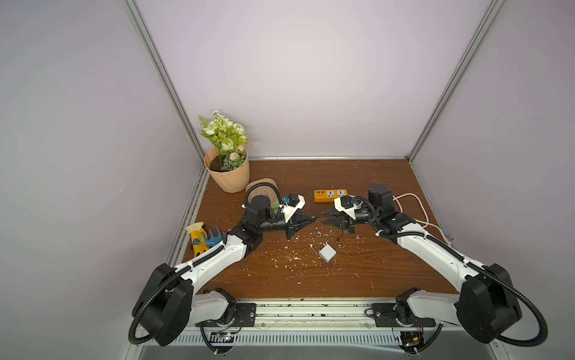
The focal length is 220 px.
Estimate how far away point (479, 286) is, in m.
0.406
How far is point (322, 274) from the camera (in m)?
0.841
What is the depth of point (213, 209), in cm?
104.3
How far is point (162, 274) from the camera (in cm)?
43.6
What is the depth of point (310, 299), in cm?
79.5
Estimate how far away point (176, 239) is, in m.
0.993
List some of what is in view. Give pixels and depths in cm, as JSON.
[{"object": "white USB charger adapter", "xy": [327, 253], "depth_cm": 86.6}, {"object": "peach flower pot", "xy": [237, 181], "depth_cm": 98.8}, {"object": "artificial green white flowers", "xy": [229, 139], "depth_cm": 92.7}]
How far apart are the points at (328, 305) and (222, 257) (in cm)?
47.7
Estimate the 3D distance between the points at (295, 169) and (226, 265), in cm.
71.9
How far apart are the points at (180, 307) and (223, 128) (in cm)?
67.6
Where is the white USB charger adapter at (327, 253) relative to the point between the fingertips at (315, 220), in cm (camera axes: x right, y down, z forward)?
6.3, 15.8, 14.3
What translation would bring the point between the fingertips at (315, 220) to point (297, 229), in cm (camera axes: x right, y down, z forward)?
-5.8, 2.5, -1.6
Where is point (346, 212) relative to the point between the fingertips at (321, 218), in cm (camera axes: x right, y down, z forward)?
6.4, -3.3, -7.9
